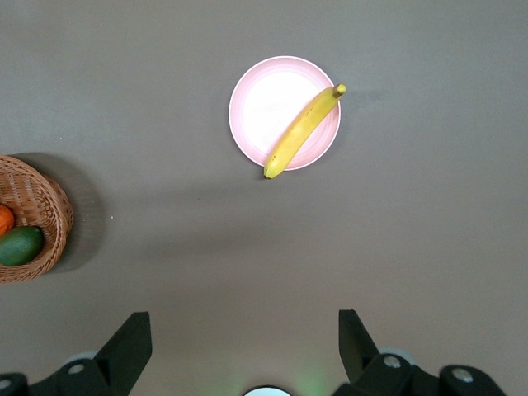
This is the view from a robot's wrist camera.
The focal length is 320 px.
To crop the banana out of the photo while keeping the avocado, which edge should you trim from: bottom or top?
Top

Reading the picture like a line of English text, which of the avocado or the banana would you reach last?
The banana

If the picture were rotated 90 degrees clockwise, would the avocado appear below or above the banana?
Above

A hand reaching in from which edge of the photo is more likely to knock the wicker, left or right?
Left

